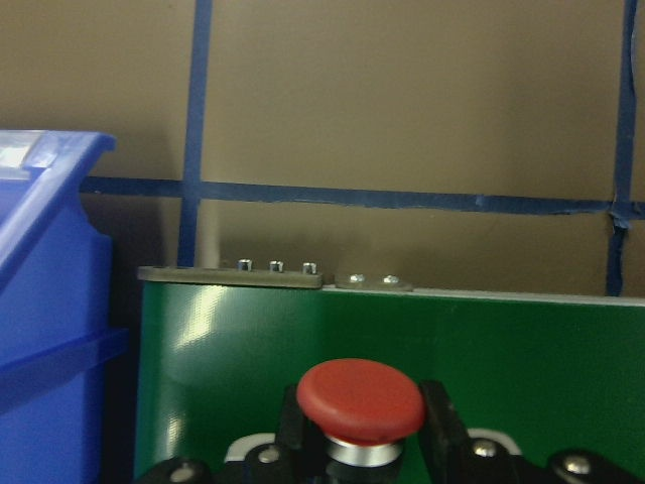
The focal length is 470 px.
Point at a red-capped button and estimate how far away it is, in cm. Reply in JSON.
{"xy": [361, 402], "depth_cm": 13.2}
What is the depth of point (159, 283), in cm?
20.0
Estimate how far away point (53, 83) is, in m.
0.271
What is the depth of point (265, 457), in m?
0.111
